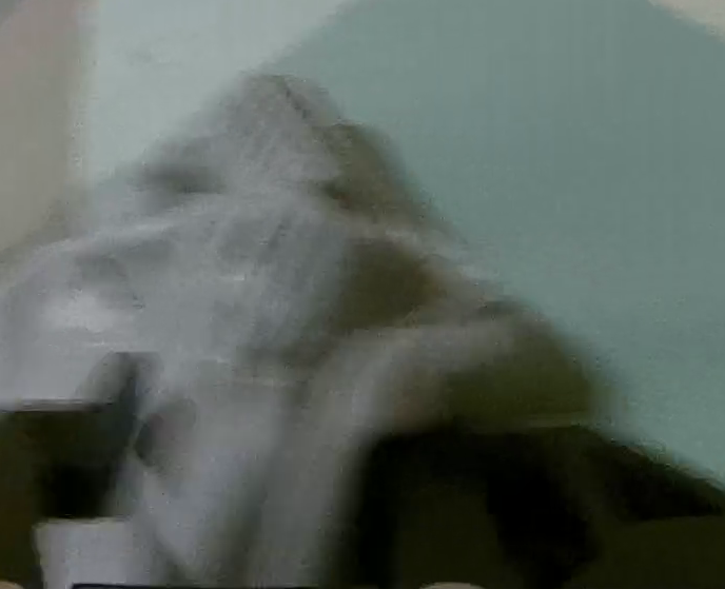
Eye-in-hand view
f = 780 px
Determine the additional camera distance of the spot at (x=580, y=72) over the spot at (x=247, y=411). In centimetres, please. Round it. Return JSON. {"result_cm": 6}
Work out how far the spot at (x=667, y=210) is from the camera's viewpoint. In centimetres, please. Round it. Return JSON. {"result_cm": 12}
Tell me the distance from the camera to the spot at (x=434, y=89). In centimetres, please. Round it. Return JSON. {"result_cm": 18}
